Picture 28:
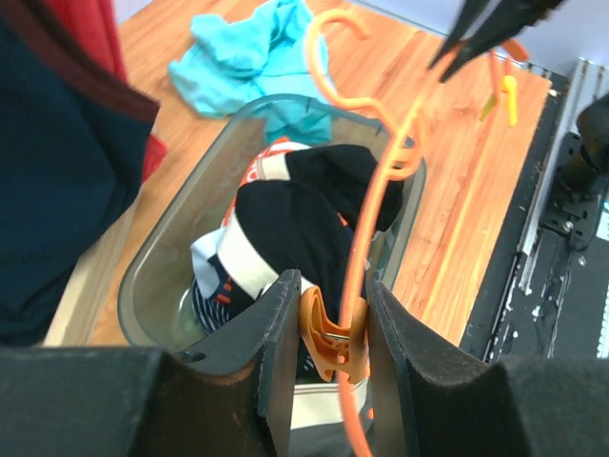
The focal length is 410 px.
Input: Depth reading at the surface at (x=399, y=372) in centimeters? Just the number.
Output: 7.0
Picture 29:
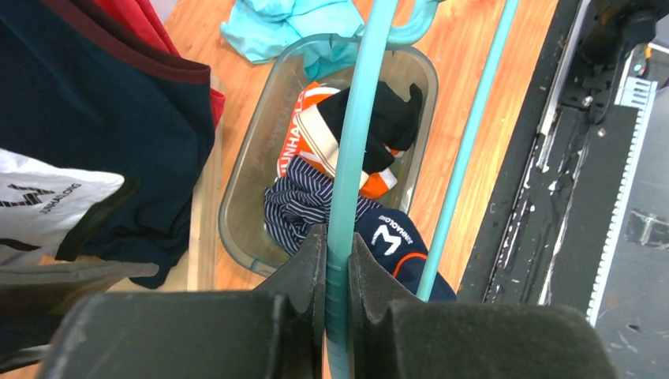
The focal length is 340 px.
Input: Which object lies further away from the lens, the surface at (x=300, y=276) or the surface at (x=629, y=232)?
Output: surface at (x=629, y=232)
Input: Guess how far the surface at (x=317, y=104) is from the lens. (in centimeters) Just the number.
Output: 45.3
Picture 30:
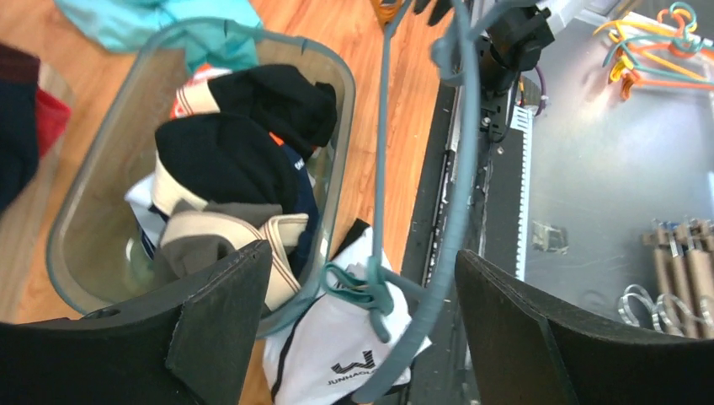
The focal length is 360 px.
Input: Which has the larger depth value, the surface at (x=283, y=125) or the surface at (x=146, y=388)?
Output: surface at (x=283, y=125)
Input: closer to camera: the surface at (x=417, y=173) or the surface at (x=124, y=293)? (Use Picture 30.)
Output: surface at (x=124, y=293)
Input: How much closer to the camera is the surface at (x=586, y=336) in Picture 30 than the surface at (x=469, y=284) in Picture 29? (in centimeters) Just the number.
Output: 41.2
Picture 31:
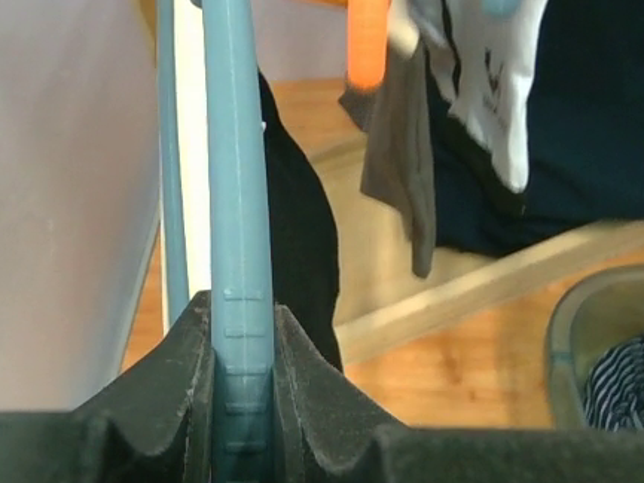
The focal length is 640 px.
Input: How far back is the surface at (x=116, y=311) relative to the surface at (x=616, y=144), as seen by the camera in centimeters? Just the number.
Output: 9.0
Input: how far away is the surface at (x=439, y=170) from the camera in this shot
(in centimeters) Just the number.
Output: 69.5
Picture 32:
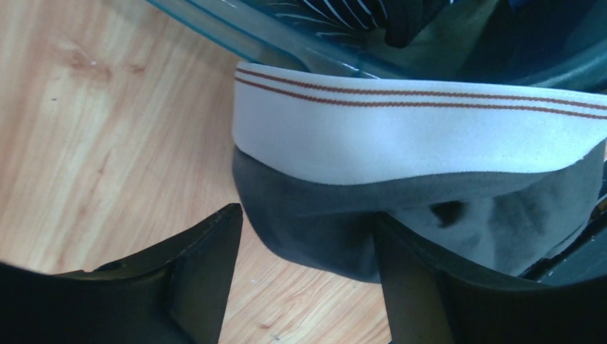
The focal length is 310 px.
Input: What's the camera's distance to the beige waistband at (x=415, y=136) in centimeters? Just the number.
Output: 9.0
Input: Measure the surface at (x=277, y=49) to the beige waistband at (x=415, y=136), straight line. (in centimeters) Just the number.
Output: 5.0
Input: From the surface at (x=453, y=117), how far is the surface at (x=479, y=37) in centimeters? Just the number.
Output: 5.7
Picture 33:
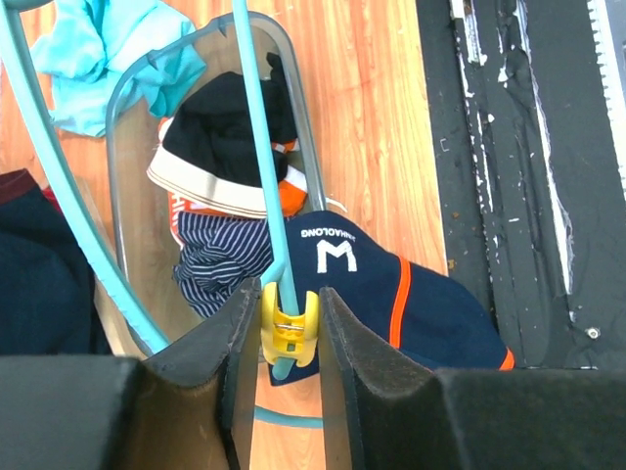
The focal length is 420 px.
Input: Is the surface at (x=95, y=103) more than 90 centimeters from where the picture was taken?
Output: no
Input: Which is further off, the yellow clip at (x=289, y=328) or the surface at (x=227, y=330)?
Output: yellow clip at (x=289, y=328)
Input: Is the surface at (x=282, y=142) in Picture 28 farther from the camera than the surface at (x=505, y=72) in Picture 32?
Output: yes
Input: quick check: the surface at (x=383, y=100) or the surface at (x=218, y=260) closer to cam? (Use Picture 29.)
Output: surface at (x=383, y=100)
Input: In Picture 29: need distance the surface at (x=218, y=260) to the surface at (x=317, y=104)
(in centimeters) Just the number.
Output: 29.1
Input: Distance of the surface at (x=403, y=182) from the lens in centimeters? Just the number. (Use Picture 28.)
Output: 50.3
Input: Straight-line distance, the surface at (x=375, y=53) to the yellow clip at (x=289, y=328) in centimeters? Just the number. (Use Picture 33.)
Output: 41.9
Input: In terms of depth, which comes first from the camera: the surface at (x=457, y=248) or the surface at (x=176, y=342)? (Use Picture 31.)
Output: surface at (x=176, y=342)
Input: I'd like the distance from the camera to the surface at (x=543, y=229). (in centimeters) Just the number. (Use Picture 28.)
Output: 54.2
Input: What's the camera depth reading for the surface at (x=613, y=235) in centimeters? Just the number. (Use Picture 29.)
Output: 44.7
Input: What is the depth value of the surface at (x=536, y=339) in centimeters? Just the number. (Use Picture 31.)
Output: 61.5
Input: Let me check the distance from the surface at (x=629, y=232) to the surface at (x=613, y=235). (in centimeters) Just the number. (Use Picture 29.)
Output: 2.0
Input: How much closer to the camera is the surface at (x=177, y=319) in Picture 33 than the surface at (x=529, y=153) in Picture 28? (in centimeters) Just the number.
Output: 13.5
